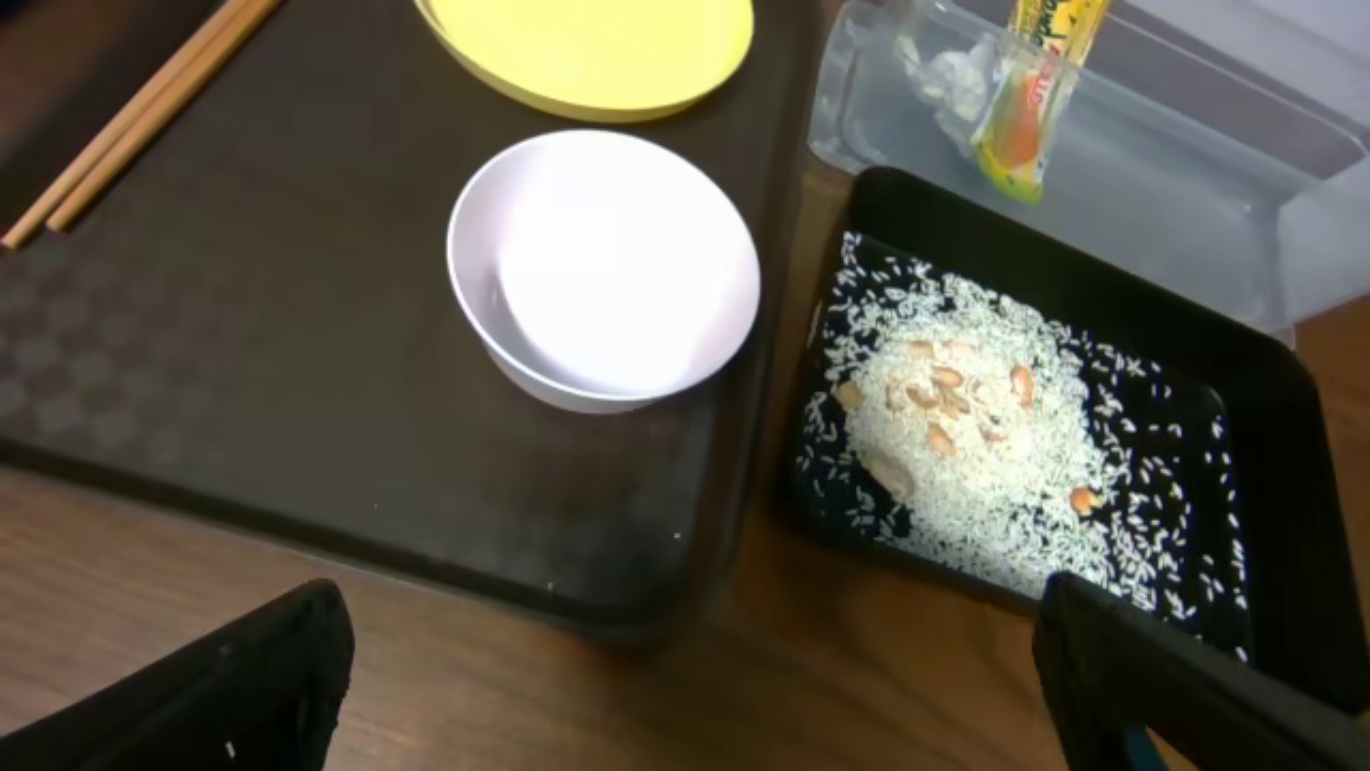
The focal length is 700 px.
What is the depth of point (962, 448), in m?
0.327
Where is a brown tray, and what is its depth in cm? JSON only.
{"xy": [249, 375], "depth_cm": 25.8}
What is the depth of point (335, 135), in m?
0.308
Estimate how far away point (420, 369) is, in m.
0.276
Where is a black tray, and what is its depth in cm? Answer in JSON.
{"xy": [1244, 384], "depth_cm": 37.4}
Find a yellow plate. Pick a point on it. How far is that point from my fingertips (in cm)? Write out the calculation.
Where the fingertips would meet: at (677, 636), depth ≈ 9.5 cm
Yellow plate: at (602, 61), depth ≈ 36.5 cm
Forward = object depth − fingertip depth = 36.5 − 9.5 = 27.0 cm
Right of the fingertips ≈ -4.0 cm
Down from the fingertips ≈ -20.4 cm
Distance = √(forward² + right² + down²) = √(27.0² + (-4.0)² + (-20.4)²) = 34.1 cm
